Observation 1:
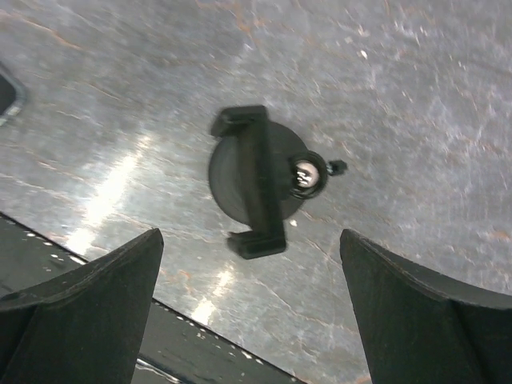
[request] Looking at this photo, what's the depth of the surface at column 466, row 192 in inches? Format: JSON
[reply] {"answer_in": 14.6}
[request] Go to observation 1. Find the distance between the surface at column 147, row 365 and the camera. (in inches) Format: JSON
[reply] {"answer_in": 13.2}
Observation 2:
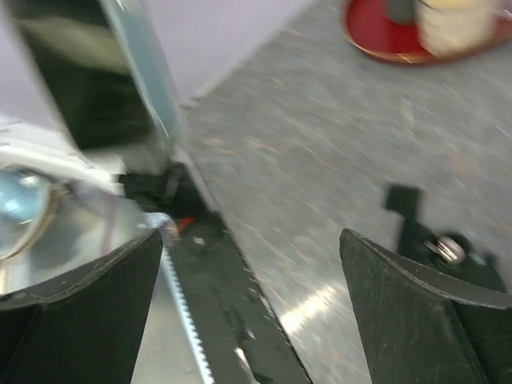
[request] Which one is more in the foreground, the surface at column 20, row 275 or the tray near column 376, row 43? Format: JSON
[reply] {"answer": "tray near column 376, row 43"}
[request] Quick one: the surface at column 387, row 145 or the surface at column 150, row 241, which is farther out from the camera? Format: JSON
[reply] {"answer": "surface at column 387, row 145"}
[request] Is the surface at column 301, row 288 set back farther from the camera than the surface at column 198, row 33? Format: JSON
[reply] {"answer": false}
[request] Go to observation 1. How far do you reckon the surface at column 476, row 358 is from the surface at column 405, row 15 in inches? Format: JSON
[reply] {"answer_in": 15.3}
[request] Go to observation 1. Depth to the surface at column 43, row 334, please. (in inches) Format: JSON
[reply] {"answer_in": 2.6}
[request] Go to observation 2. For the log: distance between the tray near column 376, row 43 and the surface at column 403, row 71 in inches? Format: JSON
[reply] {"answer_in": 3.1}
